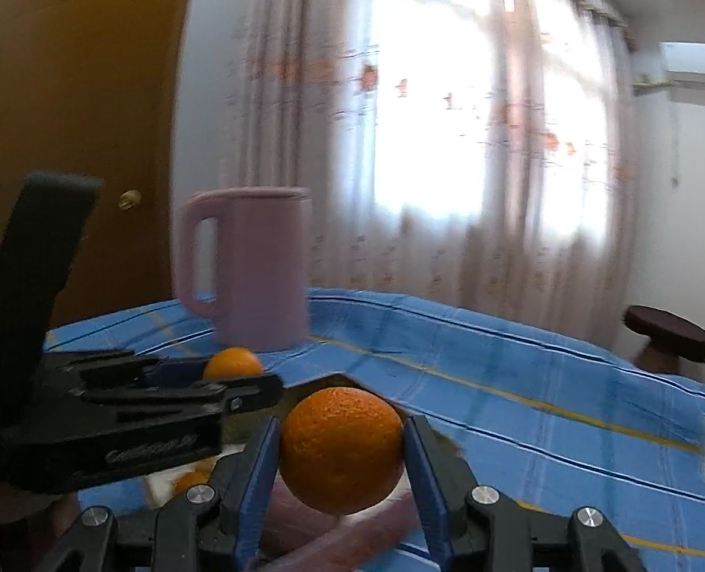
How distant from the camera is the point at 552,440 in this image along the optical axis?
29.5cm

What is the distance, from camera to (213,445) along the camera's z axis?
0.367 ft

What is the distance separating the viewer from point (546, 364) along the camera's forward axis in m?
0.379

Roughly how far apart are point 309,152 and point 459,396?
90.6 centimetres

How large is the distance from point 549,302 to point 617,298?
2.625 ft

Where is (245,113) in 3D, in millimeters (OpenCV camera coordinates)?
(-296, -502, 927)

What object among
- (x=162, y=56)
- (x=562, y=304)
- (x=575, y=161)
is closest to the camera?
(x=162, y=56)

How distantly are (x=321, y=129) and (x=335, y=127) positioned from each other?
5.1 centimetres

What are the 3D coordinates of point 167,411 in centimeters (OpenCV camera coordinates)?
(-6.5, 4.2, 11.0)

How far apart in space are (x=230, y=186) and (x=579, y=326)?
197.2 cm

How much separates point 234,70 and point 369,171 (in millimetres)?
525

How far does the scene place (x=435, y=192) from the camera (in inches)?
51.21

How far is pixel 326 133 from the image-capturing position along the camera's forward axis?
1053 millimetres

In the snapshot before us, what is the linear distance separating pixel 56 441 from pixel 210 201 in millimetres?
389

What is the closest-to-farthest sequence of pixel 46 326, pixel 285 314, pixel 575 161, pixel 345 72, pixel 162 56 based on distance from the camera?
pixel 46 326 < pixel 285 314 < pixel 162 56 < pixel 345 72 < pixel 575 161

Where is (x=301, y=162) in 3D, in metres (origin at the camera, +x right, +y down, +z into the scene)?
(-0.153, -0.383, 1.075)

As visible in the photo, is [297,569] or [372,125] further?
[372,125]

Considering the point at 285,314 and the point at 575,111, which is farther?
the point at 575,111

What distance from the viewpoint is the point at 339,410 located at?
114mm

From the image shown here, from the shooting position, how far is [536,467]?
260 mm

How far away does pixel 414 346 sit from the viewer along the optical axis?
1.513ft

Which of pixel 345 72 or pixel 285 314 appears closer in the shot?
pixel 285 314

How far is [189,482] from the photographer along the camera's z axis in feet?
0.623
